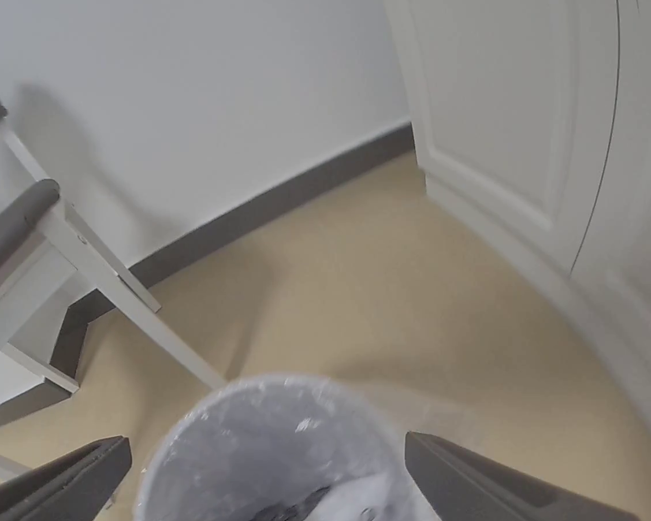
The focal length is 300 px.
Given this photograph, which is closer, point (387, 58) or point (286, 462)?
point (286, 462)

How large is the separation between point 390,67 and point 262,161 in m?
0.420

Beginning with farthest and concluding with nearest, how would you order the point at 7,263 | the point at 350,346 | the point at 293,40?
the point at 293,40 > the point at 350,346 > the point at 7,263

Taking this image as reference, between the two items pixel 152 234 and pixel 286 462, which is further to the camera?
pixel 152 234

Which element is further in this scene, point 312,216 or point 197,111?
point 312,216

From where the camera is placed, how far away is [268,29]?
1.877 feet

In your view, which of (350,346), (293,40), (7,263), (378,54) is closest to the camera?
(7,263)

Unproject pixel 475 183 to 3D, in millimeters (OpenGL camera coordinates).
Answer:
(268, 138, -518)

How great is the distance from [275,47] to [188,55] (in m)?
0.195

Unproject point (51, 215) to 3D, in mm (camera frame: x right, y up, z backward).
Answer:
(-271, 54, -222)

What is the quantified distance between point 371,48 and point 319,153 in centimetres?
30.2

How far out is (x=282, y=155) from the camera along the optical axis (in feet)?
2.492

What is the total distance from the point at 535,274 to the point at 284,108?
2.081 feet

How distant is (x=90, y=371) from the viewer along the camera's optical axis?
0.616 meters

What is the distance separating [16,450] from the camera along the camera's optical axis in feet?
1.491

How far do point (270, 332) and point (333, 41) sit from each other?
68.3cm

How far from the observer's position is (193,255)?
31.98 inches

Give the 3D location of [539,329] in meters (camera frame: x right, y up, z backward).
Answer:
(0.352, -0.101, -0.438)

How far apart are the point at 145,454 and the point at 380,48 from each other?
1.061m

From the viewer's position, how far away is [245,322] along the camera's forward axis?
60.9 cm

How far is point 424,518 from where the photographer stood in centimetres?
14.0

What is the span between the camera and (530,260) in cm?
48.1

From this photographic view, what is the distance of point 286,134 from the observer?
0.732m
